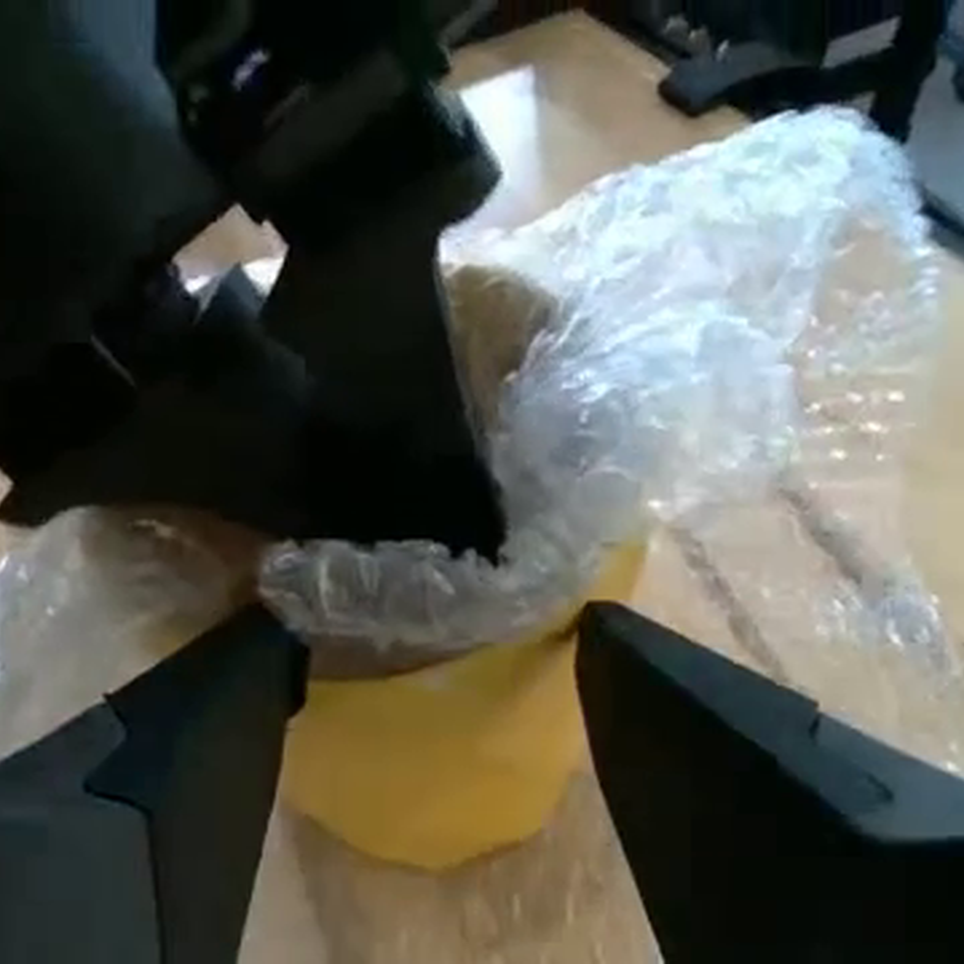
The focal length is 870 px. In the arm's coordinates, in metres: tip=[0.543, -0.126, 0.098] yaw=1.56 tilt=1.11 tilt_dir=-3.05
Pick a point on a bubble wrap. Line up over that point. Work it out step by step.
Bubble wrap: pixel (389, 579)
Spot straight below the gripper: (435, 641)
Gap right in the image ≈ -0.004 m
Gap up in the image ≈ 0.003 m
Image right, in the arm's axes = (cos(yaw), sin(yaw)) = (cos(1.56), sin(1.56)) = (0.011, 1.000)
Image up, in the arm's axes = (-sin(yaw), cos(yaw)) = (-1.000, 0.011)
Move = gap right · image right + gap up · image up = -0.004 · (0.011, 1.000) + 0.003 · (-1.000, 0.011) = (-0.003, -0.004) m
Target = tip + move = (0.543, -0.126) + (-0.003, -0.004) = (0.540, -0.130) m
Length of the move = √((-0.003)² + (-0.004)²) = 0.005 m
Lined up to begin with (within 0.02 m)? 0.005 < 0.02, so yes
